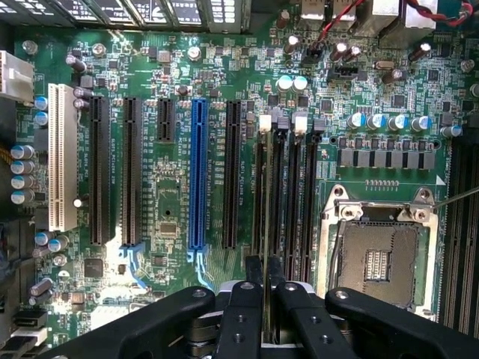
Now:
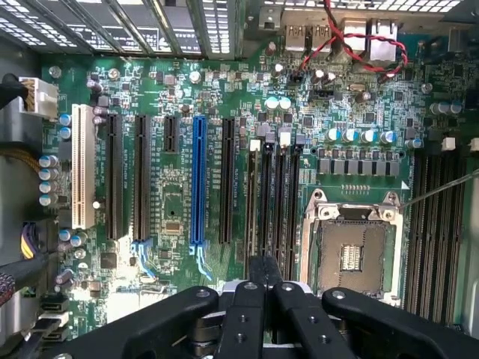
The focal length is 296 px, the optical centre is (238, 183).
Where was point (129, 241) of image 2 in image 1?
[117, 246]
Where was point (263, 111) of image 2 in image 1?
[274, 94]
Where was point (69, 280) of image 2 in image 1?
[47, 291]
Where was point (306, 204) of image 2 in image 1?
[324, 203]
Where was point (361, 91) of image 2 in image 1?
[390, 69]
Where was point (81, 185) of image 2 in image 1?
[59, 179]
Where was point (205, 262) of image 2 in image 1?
[206, 270]
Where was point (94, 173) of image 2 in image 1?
[77, 166]
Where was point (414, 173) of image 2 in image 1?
[451, 166]
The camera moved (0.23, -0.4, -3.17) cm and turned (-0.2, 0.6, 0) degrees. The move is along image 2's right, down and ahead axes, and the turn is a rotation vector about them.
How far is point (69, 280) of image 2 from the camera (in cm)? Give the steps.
Same point in image 1: (47, 291)
Lens distortion: small
Corrected for the turn = (47, 291) rotated by (0.2, -0.6, 0) degrees = (43, 291)
Parallax in x = 43 - 69 = -26 px
Pixels from centre = 43 - 238 = -195 px
Depth = (focal length * move right - pixels from centre * move ahead) / parallax = (296 * 0.23 - (-195) * (-3.17)) / (-26) = (68.08 - 618.15) / (-26) = -550.07 / (-26) = 21.2 cm
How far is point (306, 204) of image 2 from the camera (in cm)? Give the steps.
Same point in image 1: (324, 203)
Lens distortion: small
Corrected for the turn = (324, 203) rotated by (0.2, -0.6, 0) degrees = (321, 202)
Parallax in x = 321 - 306 = 15 px
Pixels from centre = 321 - 238 = 83 px
Depth = (focal length * move right - pixels from centre * move ahead) / parallax = (296 * 0.23 - 83 * (-3.17)) / 15 = (68.08 - (-263.11)) / 15 = 331.19 / 15 = 22.1 cm
